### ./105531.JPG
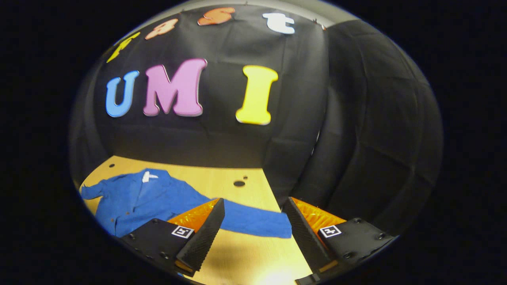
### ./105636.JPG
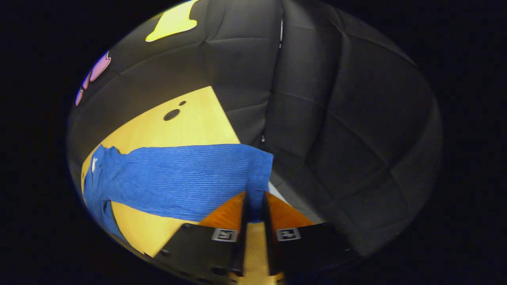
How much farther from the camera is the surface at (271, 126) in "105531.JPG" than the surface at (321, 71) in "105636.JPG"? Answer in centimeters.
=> 30.2 centimetres
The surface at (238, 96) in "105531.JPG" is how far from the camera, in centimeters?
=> about 53.3 centimetres
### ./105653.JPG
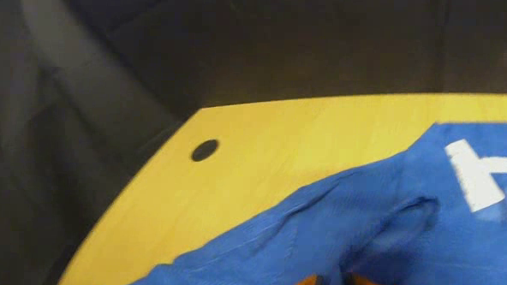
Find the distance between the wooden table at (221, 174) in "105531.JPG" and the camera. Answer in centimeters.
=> about 60.6 centimetres
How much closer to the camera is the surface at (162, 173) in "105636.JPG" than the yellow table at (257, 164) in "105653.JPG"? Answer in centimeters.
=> 20.5 centimetres
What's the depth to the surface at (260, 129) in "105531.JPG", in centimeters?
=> about 61.4 centimetres
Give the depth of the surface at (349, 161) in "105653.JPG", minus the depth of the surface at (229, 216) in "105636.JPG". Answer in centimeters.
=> 20.3 centimetres
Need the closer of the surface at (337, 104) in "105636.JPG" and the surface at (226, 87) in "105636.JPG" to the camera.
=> the surface at (337, 104) in "105636.JPG"
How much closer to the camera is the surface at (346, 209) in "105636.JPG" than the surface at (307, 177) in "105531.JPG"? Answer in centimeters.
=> 29.3 centimetres
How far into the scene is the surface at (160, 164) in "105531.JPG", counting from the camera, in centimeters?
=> about 59.7 centimetres
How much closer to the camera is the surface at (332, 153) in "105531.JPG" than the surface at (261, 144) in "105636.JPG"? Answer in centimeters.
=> 27.2 centimetres
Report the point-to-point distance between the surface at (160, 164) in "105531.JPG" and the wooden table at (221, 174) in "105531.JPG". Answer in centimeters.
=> about 40.1 centimetres
